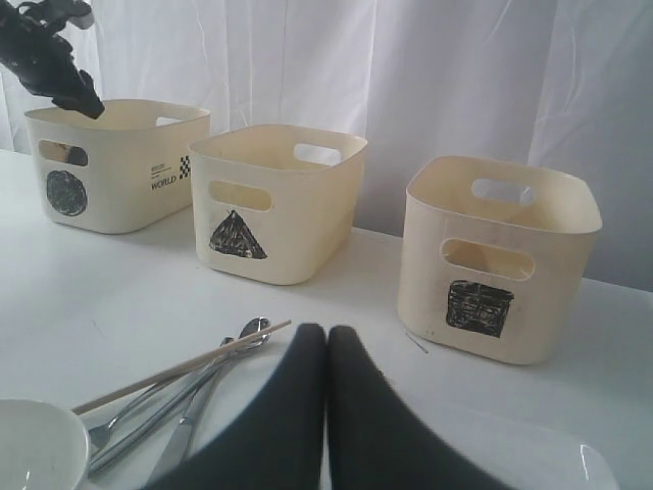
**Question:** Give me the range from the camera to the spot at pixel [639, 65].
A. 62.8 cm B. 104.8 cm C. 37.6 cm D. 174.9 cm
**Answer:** A

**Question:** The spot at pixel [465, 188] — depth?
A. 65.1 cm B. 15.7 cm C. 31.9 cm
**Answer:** A

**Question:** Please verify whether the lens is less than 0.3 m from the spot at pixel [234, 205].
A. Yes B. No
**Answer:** B

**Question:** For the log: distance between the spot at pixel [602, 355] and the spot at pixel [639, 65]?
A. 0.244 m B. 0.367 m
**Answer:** B

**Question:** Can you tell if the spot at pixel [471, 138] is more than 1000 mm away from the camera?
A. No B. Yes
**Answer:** A

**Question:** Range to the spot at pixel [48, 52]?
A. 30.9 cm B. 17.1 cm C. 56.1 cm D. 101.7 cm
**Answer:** C

